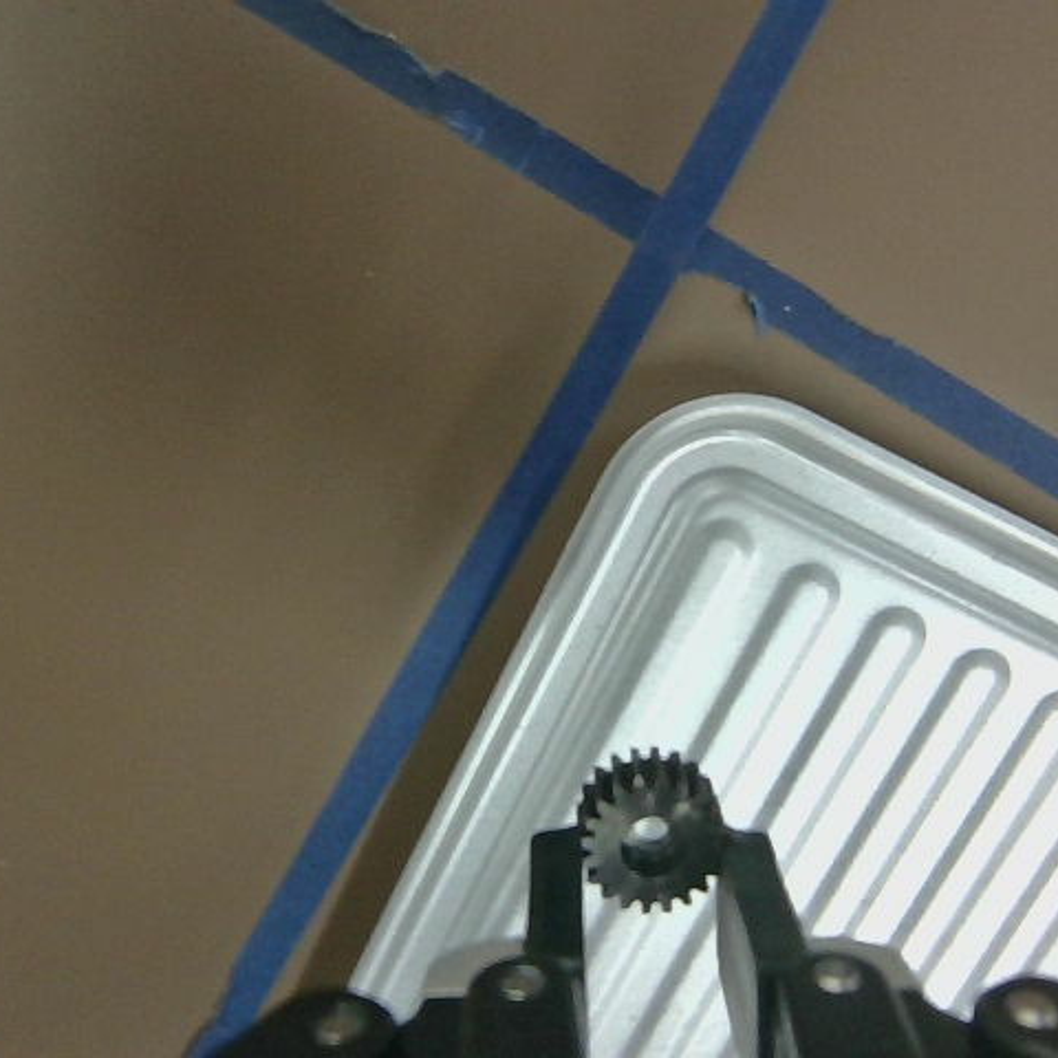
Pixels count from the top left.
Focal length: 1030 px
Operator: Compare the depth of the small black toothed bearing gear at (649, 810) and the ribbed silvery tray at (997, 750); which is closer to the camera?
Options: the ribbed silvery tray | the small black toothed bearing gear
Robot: the small black toothed bearing gear
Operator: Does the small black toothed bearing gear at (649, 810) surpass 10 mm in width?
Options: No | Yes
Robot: Yes
